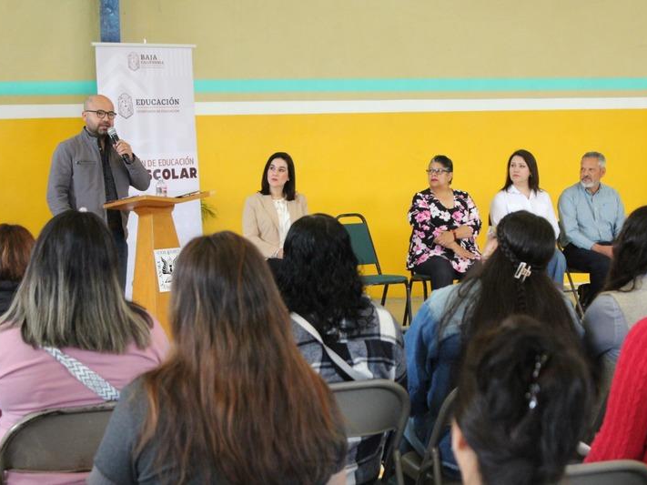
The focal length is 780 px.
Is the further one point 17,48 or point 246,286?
point 17,48

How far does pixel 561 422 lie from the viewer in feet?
3.00

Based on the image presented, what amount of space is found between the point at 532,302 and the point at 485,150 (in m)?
4.99

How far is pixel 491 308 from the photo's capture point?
2.06m

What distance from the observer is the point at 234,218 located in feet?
21.5

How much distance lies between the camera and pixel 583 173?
5.96 m

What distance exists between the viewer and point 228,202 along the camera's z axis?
652 centimetres

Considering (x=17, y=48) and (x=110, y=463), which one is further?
(x=17, y=48)

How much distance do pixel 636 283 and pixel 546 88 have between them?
5.03 m

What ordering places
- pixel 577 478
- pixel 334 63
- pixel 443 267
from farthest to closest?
1. pixel 334 63
2. pixel 443 267
3. pixel 577 478

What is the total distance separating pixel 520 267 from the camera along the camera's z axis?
6.81ft

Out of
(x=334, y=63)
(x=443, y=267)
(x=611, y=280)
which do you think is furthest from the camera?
(x=334, y=63)

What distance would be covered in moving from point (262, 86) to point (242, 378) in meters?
5.47

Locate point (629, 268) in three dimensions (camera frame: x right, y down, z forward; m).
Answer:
(0.91, 0.08, 2.31)

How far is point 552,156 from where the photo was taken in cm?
697

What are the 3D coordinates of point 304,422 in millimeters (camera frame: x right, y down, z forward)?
(-32, 301, 1307)

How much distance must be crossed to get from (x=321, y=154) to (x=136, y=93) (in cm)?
166

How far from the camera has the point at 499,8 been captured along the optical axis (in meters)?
6.79

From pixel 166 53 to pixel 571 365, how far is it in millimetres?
5420

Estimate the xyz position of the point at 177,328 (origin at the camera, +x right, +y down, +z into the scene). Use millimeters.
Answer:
(-245, 145, 1320)

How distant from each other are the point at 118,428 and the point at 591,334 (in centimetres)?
146

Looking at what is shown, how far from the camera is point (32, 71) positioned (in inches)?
240

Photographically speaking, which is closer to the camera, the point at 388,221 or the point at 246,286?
the point at 246,286
